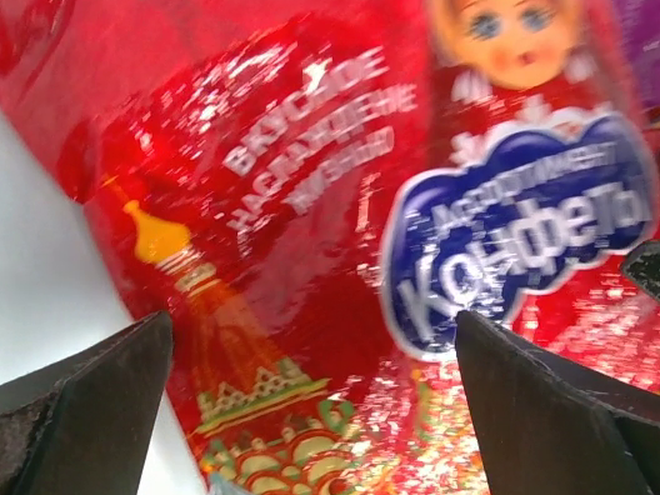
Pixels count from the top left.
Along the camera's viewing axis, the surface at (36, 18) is 126 millimetres out.
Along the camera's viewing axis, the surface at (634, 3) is 222 millimetres out.
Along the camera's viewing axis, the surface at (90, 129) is 128 millimetres out.
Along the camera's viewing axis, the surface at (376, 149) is 137 millimetres out.
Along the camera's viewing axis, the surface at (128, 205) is 131 millimetres out.
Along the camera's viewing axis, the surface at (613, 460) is 70 millimetres out.
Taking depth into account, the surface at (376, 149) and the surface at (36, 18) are 97 millimetres apart.
